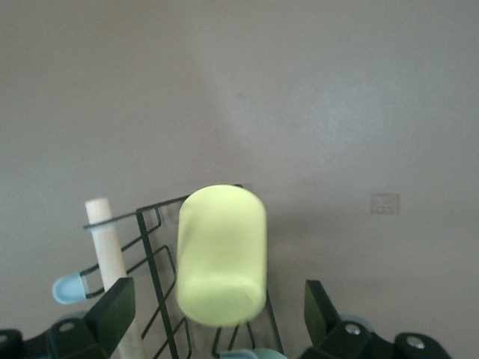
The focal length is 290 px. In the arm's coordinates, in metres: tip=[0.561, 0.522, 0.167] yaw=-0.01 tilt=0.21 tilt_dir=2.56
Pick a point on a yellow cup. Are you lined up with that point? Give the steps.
Yellow cup: at (222, 255)
Where the gripper would land: (226, 280)
Error right in the picture ≈ -0.004 m
Error up in the picture ≈ 0.013 m
Picture right, in the arm's axes = (cos(yaw), sin(yaw)) = (cos(-0.01), sin(-0.01)) = (1.000, -0.010)
Picture up, in the arm's axes = (-sin(yaw), cos(yaw)) = (0.010, 1.000)
Move = error right × picture right + error up × picture up = -0.004 × (1.000, -0.010) + 0.013 × (0.010, 1.000) = (-0.004, 0.013) m
Goal = tip + move = (0.561, 0.522) + (-0.004, 0.013) = (0.557, 0.535) m
Distance to move = √((-0.004)² + 0.013²) = 0.014 m
Lined up (within 0.02 m)? 0.014 < 0.02, so yes
